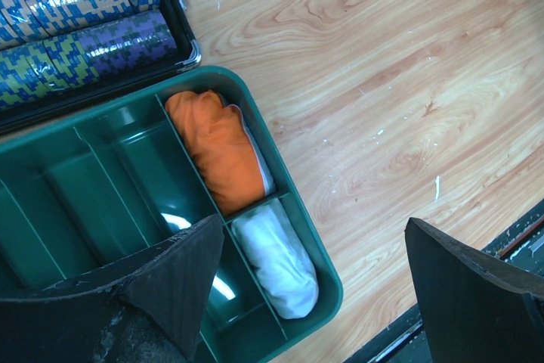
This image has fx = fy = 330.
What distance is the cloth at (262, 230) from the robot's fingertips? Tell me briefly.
approx 6.4 in
